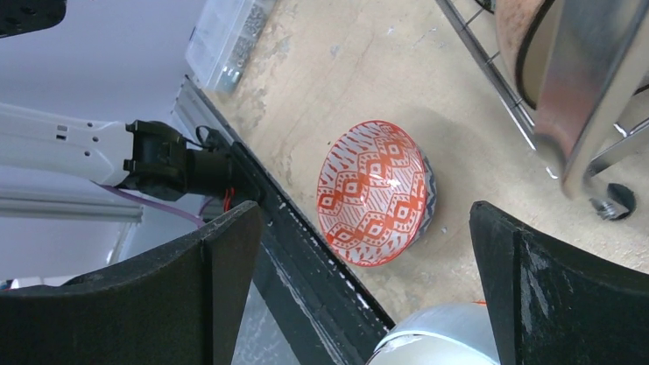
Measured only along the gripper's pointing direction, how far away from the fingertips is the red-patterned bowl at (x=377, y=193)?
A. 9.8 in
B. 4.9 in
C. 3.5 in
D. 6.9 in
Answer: B
